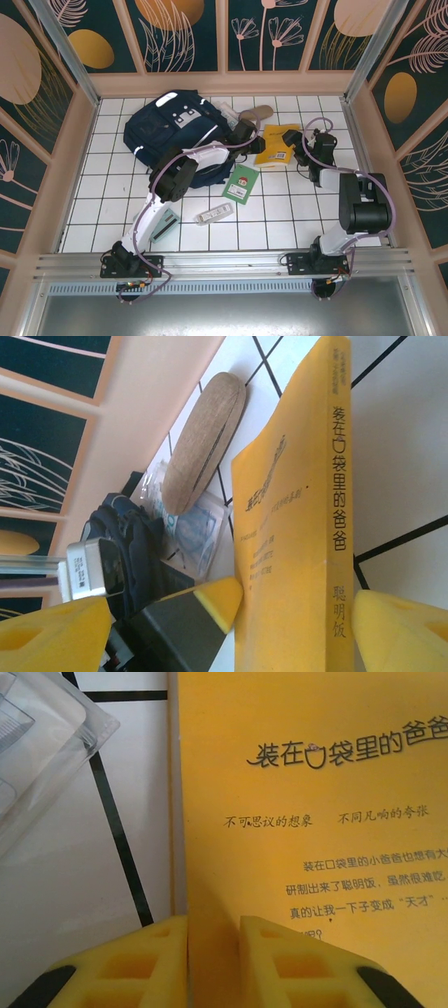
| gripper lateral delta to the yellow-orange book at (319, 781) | right by 36 millimeters |
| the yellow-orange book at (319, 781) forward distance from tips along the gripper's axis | 38 millimeters |
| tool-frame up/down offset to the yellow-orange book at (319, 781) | up by 32 millimeters |
